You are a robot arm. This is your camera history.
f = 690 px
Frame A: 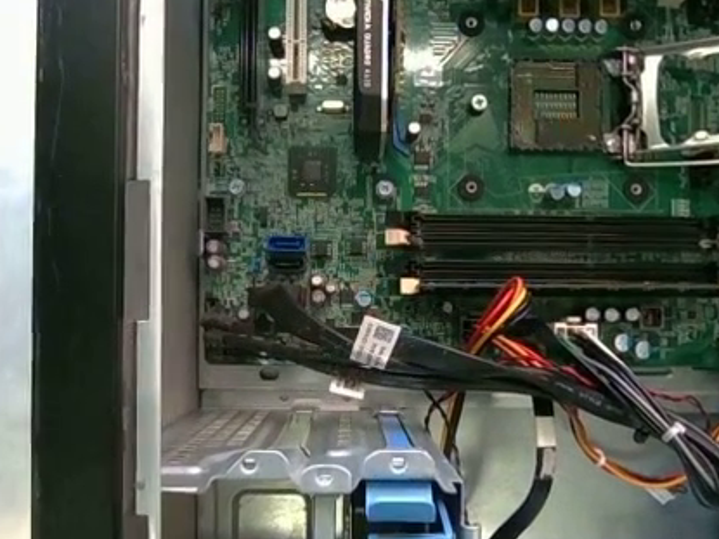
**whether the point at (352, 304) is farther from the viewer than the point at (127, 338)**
yes

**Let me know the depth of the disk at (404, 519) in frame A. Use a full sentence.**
From where the picture was taken, the disk at (404, 519) in frame A is about 161 mm away.

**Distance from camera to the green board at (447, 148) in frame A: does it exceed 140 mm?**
yes

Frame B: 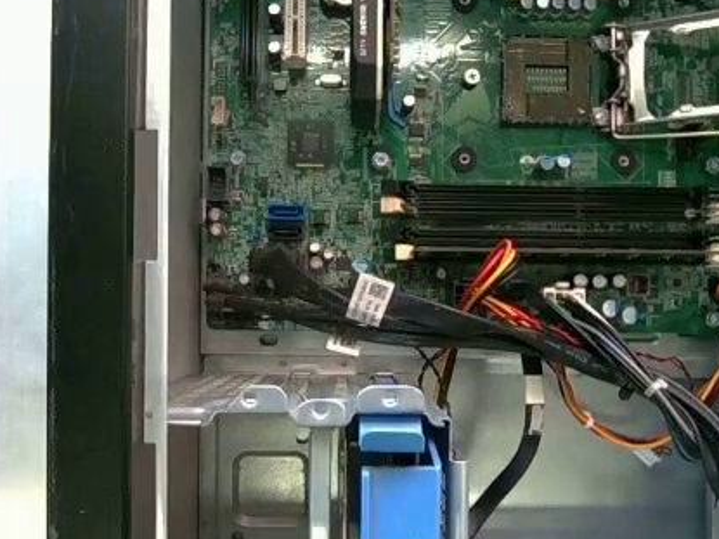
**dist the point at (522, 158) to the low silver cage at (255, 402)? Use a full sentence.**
A string stretched from the point at (522, 158) to the low silver cage at (255, 402) would measure 201 mm.

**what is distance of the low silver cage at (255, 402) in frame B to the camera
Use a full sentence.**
The estimated depth of the low silver cage at (255, 402) in frame B from the camera is 174 mm.

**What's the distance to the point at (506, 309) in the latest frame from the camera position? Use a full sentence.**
The picture puts the point at (506, 309) in the latest frame at a depth of 272 mm.

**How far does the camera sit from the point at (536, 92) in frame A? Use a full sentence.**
The z-distance from the camera to the point at (536, 92) in frame A is 316 mm.

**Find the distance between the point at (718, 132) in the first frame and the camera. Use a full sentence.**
In camera coordinates, the point at (718, 132) in the first frame has a depth of 309 mm.

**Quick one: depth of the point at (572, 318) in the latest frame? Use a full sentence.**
In camera coordinates, the point at (572, 318) in the latest frame has a depth of 282 mm.

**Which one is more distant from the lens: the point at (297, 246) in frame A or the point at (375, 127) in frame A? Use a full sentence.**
Between the point at (375, 127) in frame A and the point at (297, 246) in frame A, the one that lies farther from the camera is the point at (297, 246) in frame A.

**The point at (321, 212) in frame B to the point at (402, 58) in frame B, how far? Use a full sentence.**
The distance from the point at (321, 212) in frame B to the point at (402, 58) in frame B is 82 mm.

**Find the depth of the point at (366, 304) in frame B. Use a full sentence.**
The depth of the point at (366, 304) in frame B is 246 mm.

